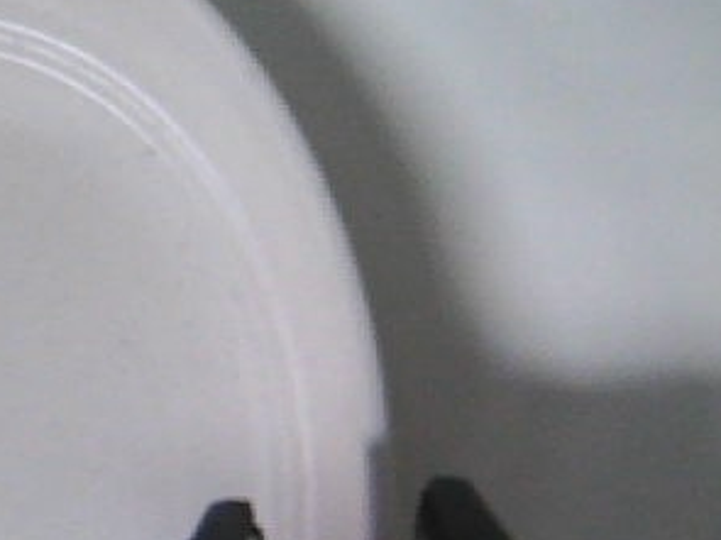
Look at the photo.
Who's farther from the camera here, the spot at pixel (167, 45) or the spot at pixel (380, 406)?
the spot at pixel (167, 45)
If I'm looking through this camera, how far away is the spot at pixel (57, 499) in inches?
7.2 in
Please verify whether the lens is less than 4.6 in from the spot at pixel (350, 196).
no
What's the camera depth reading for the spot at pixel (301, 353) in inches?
6.9 in
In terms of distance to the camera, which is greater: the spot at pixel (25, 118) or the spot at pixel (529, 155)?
the spot at pixel (25, 118)
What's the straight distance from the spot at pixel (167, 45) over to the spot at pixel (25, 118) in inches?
1.1 in
